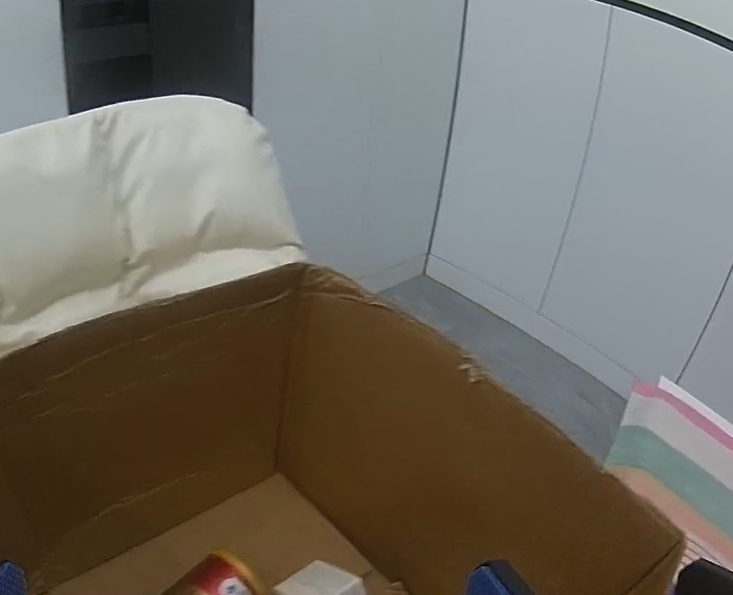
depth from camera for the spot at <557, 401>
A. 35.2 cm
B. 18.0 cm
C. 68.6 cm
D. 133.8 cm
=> D
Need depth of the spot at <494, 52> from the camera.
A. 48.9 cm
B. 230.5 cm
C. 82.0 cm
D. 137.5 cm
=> D
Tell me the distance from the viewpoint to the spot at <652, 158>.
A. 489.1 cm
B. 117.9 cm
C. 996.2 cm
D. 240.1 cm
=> B
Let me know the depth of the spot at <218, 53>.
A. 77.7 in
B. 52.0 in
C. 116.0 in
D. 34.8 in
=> D
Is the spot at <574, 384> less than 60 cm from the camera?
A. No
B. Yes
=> A
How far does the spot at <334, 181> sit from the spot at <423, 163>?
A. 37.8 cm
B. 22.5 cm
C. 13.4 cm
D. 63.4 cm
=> A
